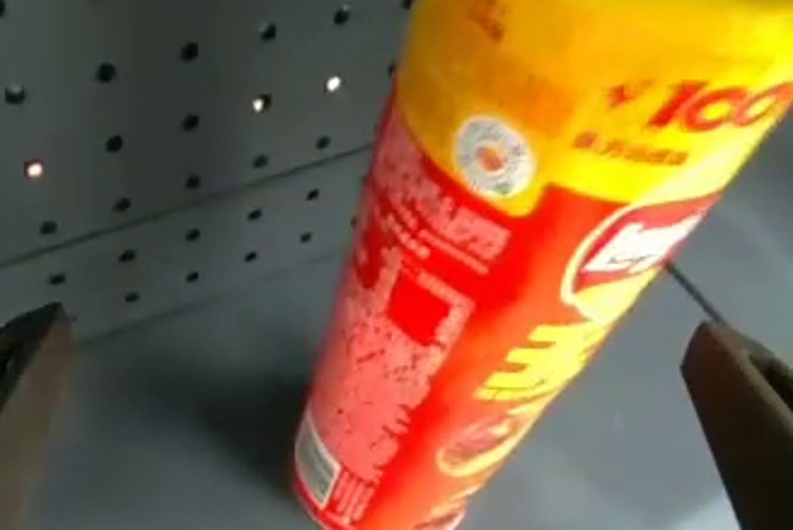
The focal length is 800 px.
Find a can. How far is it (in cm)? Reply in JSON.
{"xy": [612, 59], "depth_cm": 10.8}
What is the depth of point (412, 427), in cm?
19.6
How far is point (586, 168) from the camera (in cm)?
12.3
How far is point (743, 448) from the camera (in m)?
0.108
